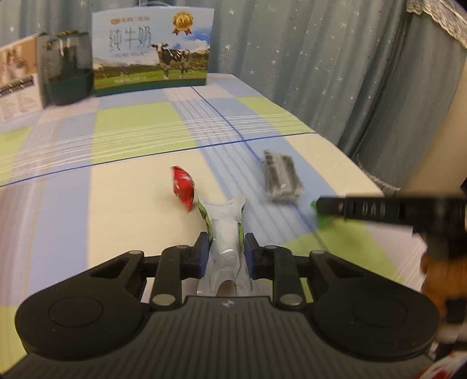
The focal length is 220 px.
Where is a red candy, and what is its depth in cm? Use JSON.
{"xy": [184, 186], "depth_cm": 19.9}
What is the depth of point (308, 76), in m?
0.908
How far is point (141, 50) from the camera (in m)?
0.386
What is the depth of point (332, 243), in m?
0.206
